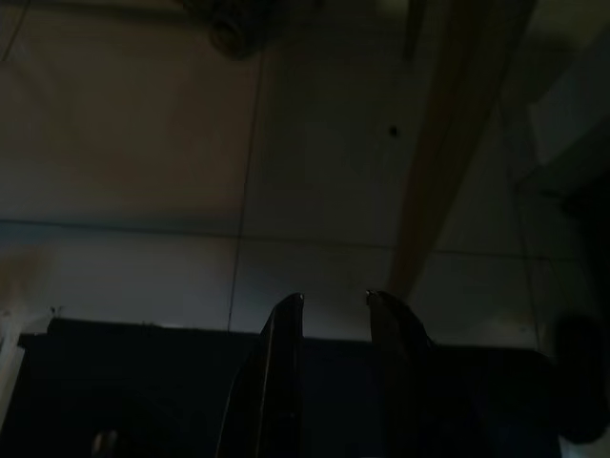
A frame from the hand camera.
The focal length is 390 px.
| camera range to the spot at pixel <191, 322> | 61.3 cm. |
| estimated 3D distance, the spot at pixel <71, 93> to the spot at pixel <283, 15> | 49.5 cm. |
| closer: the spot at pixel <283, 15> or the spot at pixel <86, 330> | The spot at pixel <86, 330>. |
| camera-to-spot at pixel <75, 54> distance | 82.1 cm. |
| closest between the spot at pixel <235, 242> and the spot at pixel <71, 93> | The spot at pixel <235, 242>. |
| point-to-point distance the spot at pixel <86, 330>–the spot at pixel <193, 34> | 64.5 cm. |
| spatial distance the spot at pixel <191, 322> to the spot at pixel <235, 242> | 15.0 cm. |
